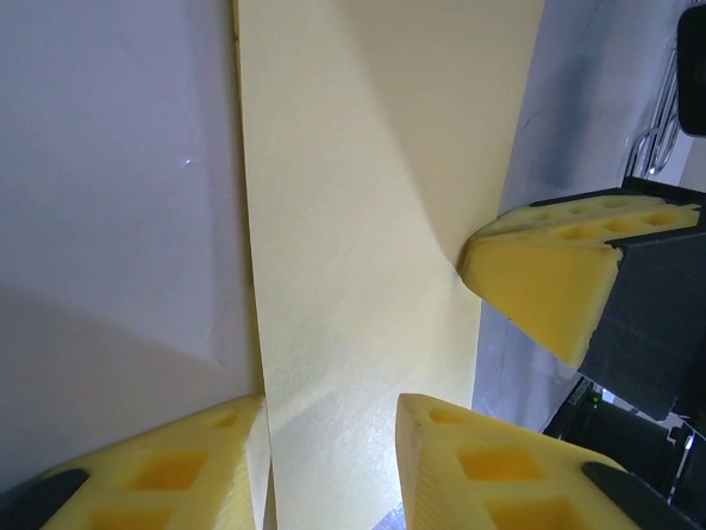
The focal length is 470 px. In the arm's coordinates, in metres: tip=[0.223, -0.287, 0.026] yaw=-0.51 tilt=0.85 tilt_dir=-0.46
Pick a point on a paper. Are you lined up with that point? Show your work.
Paper: pixel (385, 68)
Spot straight below the gripper: (295, 393)
Error right in the image: about 0.026 m
Error up in the image: about 0.065 m
Image right, in the arm's axes = (cos(yaw), sin(yaw)) = (cos(-0.51), sin(-0.51)) = (0.873, -0.488)
Image up, in the arm's axes = (-sin(yaw), cos(yaw)) = (0.488, 0.873)
Move = error right * image right + error up * image up = 0.026 * (0.873, -0.488) + 0.065 * (0.488, 0.873) = (0.054, 0.044) m
Target = tip + move = (0.223, -0.287) + (0.054, 0.044) = (0.277, -0.243) m
Distance to move = sqrt(0.054^2 + 0.044^2) = 0.070 m
Lined up (within 0.02 m)? 0.070 >= 0.02, so no
